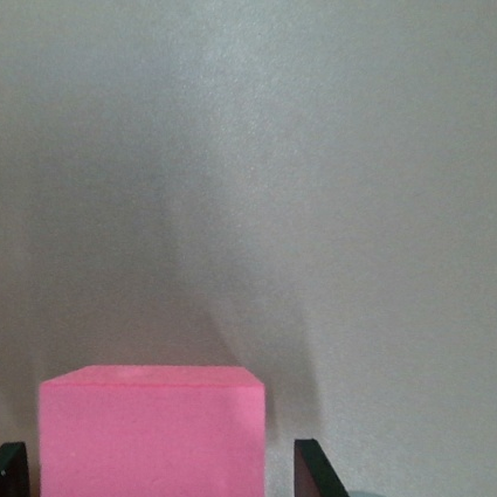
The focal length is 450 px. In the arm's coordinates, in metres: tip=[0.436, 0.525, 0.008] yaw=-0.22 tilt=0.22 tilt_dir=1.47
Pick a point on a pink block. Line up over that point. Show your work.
Pink block: pixel (154, 449)
Where the gripper would land: (162, 447)
Gap right in the image ≈ 0.002 m
Gap up in the image ≈ 0.011 m
Image right, in the arm's axes = (cos(yaw), sin(yaw)) = (cos(-0.22), sin(-0.22)) = (0.976, -0.218)
Image up, in the arm's axes = (-sin(yaw), cos(yaw)) = (0.218, 0.976)
Move = gap right × image right + gap up × image up = 0.002 × (0.976, -0.218) + 0.011 × (0.218, 0.976) = (0.004, 0.010) m
Target = tip + move = (0.436, 0.525) + (0.004, 0.010) = (0.440, 0.535) m
Distance to move = √(0.004² + 0.010²) = 0.011 m
Already lined up (within 0.02 m)? 0.011 < 0.02, so yes
